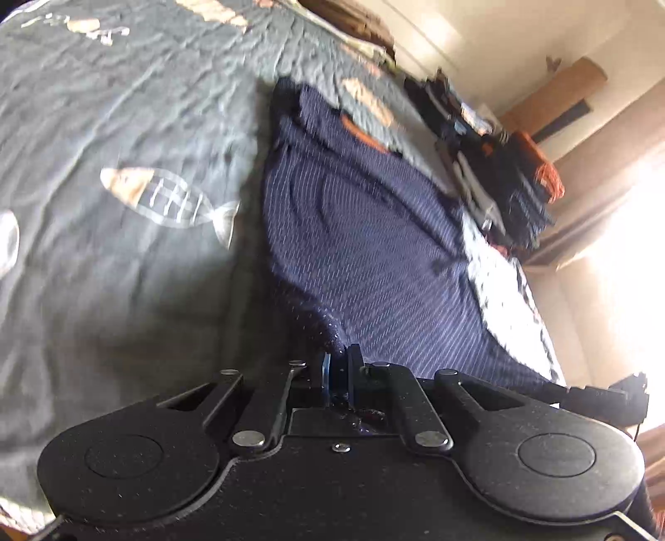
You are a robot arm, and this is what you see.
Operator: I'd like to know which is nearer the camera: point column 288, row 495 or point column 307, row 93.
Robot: It's point column 288, row 495.
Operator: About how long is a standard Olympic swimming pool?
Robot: A standard Olympic swimming pool is 50 metres long.
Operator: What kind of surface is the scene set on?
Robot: It is set on a bed-like surface covered with a patterned cloth.
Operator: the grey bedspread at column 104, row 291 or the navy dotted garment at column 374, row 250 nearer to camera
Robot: The grey bedspread is closer to the camera.
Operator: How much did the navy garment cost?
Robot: I can't tell its price from the photo.
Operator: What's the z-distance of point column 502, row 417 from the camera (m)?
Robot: Looks like 0.064 meters.
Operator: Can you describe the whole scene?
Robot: A navy garment with small pale marks is spread out on a grey cover decorated with fish designs. Piles of folded fabric sit further back, and bright light comes in from the right. Black gripper parts fill the bottom of the view, and another dark device is at the right holding the edge of the garment.
